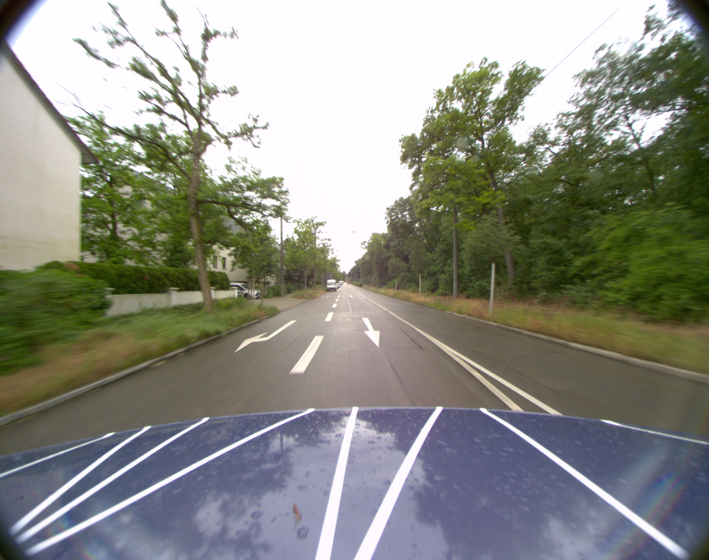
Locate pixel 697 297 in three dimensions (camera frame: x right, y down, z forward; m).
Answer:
(11.22, 0.49, 8.18)

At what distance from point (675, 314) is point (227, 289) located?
23282 mm

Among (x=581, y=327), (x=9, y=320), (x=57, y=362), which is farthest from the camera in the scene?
(x=581, y=327)

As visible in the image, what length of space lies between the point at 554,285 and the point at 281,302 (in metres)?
21.1

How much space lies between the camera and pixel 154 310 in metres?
11.6

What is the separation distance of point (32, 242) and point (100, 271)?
163 inches

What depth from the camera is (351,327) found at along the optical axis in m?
9.30

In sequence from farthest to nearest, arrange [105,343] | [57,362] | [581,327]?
[581,327] → [105,343] → [57,362]

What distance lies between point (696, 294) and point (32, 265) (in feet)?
81.2

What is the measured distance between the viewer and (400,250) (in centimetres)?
5434

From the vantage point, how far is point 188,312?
12.7 m

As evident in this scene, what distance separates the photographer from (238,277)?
33.4 metres

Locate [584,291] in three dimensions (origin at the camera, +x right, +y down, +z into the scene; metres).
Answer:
(11.13, 0.43, 12.10)

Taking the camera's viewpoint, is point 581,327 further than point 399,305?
No

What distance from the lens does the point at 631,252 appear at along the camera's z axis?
10.5 m

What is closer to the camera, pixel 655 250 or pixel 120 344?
pixel 120 344

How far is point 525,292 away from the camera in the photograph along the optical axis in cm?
1865

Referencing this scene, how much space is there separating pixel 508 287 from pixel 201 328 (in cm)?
1962

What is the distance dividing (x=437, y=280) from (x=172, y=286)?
30.0 m

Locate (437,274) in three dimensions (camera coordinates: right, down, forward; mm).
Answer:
(11392, -1136, 34882)

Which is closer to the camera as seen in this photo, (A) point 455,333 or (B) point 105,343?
(B) point 105,343

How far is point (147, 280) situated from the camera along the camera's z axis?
11.5 metres

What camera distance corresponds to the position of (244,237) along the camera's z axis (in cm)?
1454
